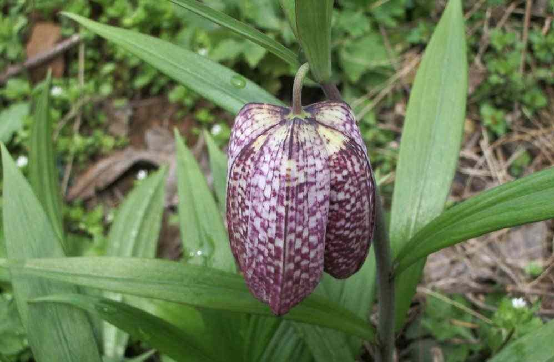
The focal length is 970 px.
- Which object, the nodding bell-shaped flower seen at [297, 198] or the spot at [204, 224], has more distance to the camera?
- The spot at [204, 224] is further.
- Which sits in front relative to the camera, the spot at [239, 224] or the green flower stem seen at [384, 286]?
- The spot at [239, 224] is closest.
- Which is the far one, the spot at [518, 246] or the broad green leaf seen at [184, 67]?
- The spot at [518, 246] is deeper.
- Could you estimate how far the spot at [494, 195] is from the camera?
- It's about 20 centimeters away.
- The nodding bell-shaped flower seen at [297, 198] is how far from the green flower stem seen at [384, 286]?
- Roughly 5 centimeters.
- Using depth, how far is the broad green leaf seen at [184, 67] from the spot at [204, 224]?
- My estimate is 7 centimeters.
